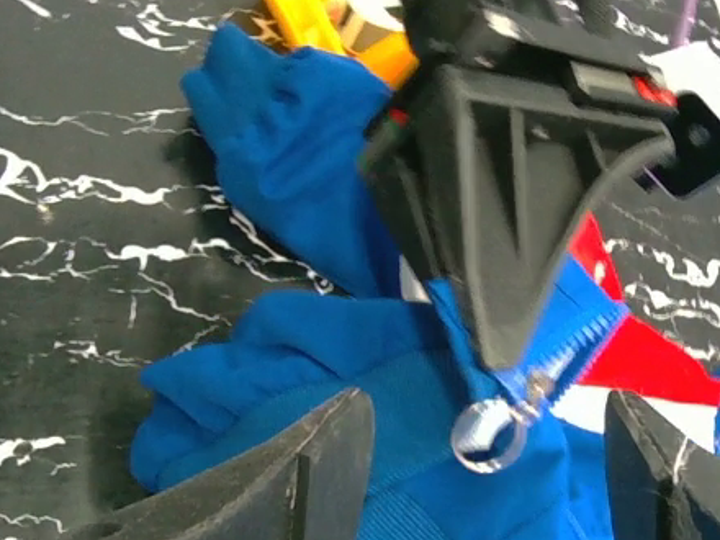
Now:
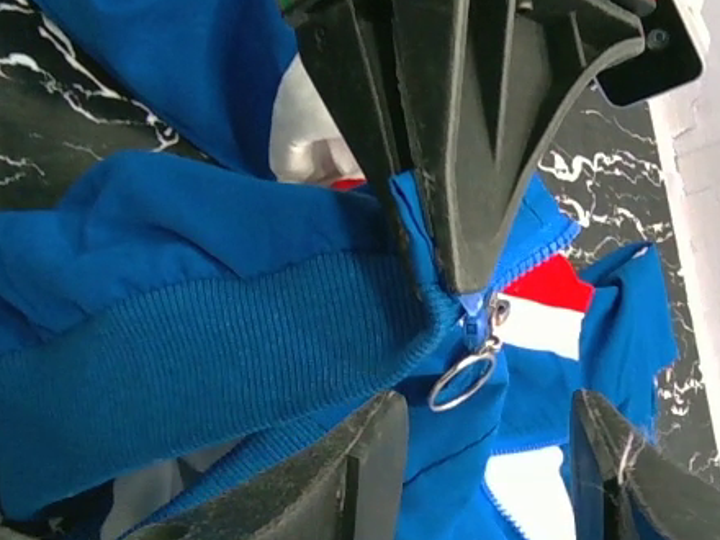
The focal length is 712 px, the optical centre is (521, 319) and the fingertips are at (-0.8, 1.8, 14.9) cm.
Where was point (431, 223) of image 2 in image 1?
[466, 316]
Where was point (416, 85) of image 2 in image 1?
[443, 212]
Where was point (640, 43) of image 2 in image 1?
[667, 143]
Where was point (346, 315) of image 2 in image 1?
[417, 399]
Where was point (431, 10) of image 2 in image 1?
[445, 155]
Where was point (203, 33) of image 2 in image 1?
[346, 203]
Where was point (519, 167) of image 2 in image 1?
[544, 263]
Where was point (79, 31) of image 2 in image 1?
[256, 216]
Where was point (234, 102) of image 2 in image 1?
[373, 252]
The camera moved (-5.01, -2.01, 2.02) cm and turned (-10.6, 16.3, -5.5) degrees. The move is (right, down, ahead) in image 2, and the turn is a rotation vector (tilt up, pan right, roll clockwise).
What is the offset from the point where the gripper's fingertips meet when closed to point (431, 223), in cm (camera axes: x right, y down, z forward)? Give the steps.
Match in image 1: (466, 316)
Lens distortion: small
With the camera's turn undone = (466, 316) rotated by (10.6, -16.3, 5.5) degrees = (255, 161)
Disparity in x = 255 - 431 = -176 px
Pixels from centre = 255 - 521 = -266 px
Depth = (focal length · move right - pixels from centre · move ahead) / disparity = (712 · (-5.01) - (-266) · 2.02) / (-176) = (-3567.12 - (-537.32)) / (-176) = -3029.8 / (-176) = 17.2 cm
Right of the camera = (x - centre x) · depth / focal length = (431 - 521) · 17.2 / 712 = -2.2 cm
Down from the camera = (y - centre y) · depth / focal length = (223 - 319) · 17.2 / 712 = -2.3 cm
From the fingertips = (right, down, depth) - fingertips = (-2.2, -2.3, 17.2) - (-0.8, 1.8, 14.9) = (-1.4, -4.1, 2.3) cm
Is that point where the fingertips would close? no
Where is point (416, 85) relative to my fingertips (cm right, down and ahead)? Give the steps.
Match in image 1: (443, 212)
Lens distortion: small
With the camera's turn undone = (443, 212) rotated by (10.6, -16.3, 5.5) degrees = (235, 38)
Disparity in x = 235 - 416 = -181 px
Pixels from centre = 235 - 521 = -286 px
Depth = (focal length · move right - pixels from centre · move ahead) / disparity = (712 · (-5.01) - (-286) · 2.02) / (-181) = (-3567.12 - (-577.72)) / (-181) = -2989.4 / (-181) = 16.5 cm
Right of the camera = (x - centre x) · depth / focal length = (416 - 521) · 16.5 / 712 = -2.4 cm
Down from the camera = (y - centre y) · depth / focal length = (85 - 319) · 16.5 / 712 = -5.4 cm
From the fingertips = (right, down, depth) - fingertips = (-2.4, -5.4, 16.5) - (-0.8, 1.8, 14.9) = (-1.6, -7.2, 1.6) cm
Is that point where the fingertips would close? no
